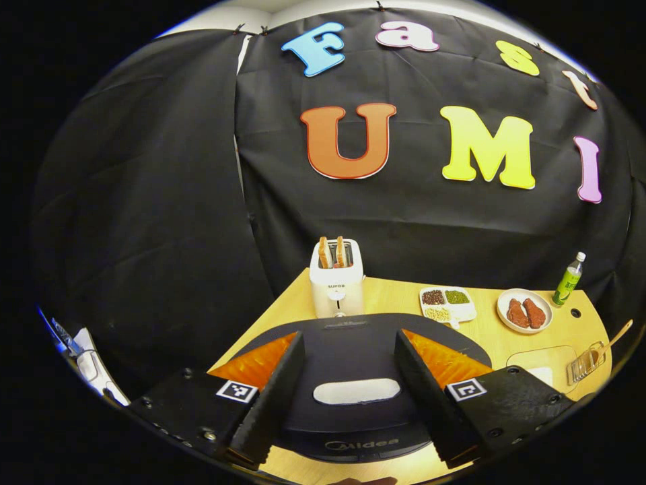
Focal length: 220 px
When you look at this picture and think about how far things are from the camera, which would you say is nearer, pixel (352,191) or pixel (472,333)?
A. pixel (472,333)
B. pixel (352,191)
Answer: A
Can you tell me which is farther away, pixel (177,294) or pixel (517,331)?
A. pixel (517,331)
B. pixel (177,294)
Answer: B
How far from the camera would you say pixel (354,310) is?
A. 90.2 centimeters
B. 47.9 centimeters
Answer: B
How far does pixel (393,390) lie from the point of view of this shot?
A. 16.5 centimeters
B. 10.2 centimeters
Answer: B
